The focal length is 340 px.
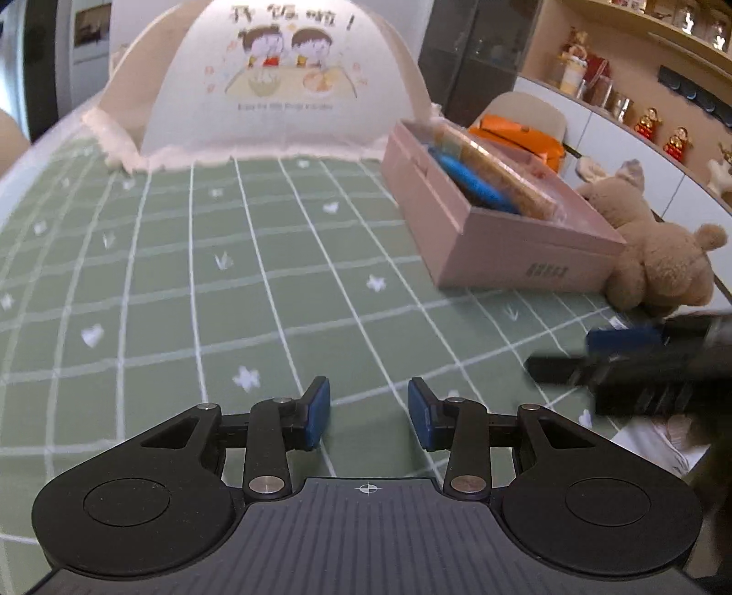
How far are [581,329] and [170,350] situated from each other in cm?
30.6

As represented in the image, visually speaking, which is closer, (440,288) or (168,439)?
(168,439)

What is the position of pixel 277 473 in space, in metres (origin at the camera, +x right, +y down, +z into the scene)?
(-0.019, 0.036, 0.064)

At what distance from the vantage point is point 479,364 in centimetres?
20.6

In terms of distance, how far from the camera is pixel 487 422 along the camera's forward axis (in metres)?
0.086

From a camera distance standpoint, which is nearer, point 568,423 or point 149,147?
point 568,423

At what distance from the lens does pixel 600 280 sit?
0.930 ft

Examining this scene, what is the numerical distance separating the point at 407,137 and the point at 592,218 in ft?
0.695

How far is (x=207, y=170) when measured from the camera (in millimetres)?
315

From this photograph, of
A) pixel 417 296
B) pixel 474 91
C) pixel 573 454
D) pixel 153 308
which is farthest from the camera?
pixel 474 91

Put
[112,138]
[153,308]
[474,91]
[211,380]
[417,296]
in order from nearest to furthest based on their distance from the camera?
[211,380]
[153,308]
[417,296]
[112,138]
[474,91]

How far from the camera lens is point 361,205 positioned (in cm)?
31.2

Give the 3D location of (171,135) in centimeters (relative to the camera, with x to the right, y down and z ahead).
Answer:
(-22.7, -19.3, 31.6)

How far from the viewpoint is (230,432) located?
86 millimetres

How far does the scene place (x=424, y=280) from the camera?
0.252 metres

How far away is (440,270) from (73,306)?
0.859 ft

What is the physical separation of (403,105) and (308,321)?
1.168 ft

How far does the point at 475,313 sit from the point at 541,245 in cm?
7.6

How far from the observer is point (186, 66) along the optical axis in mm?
294

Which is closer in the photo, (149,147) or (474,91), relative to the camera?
(149,147)

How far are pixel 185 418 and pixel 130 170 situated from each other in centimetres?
34.6

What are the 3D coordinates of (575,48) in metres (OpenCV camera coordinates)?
(0.897, -1.092, 0.956)

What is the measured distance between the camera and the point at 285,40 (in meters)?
0.333
